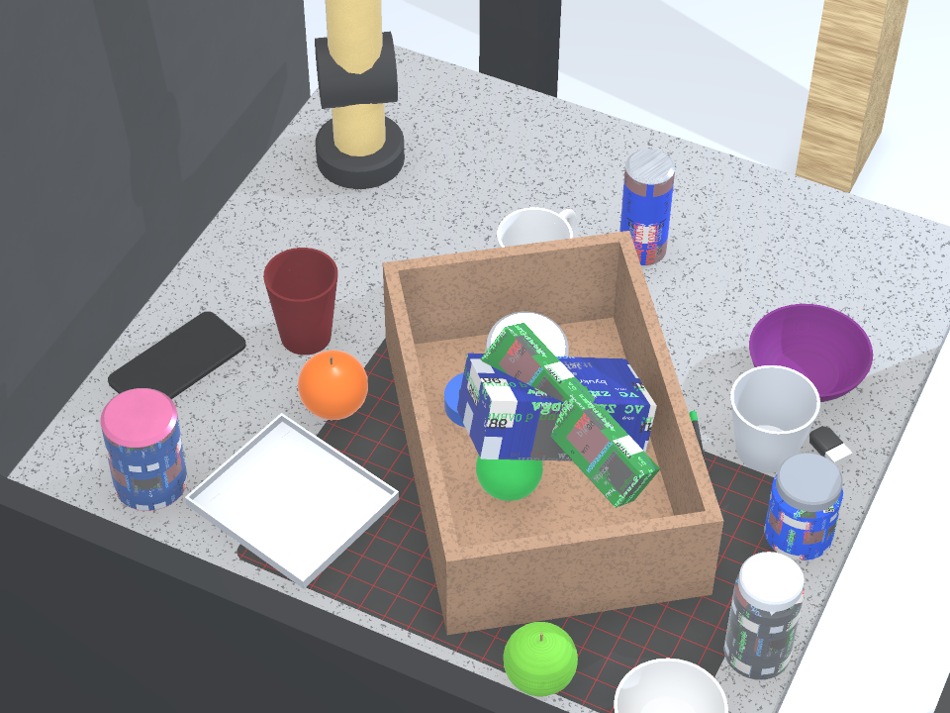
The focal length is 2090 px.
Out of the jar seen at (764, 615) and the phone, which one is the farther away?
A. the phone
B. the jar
A.

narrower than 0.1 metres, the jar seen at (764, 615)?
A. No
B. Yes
B.

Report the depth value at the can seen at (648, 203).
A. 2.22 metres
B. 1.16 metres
A.

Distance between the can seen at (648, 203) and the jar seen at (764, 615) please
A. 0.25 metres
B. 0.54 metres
B.

